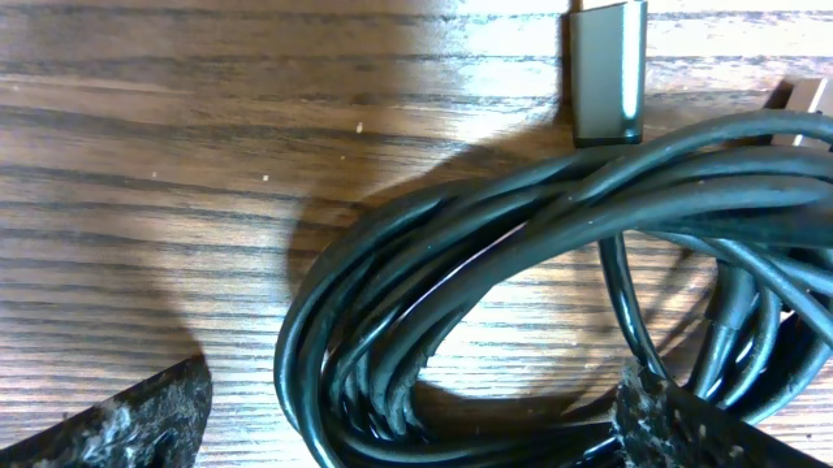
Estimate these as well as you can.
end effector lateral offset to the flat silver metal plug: Right: 33 millimeters
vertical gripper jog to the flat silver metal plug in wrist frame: Up: 66 millimeters
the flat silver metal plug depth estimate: 70 millimeters
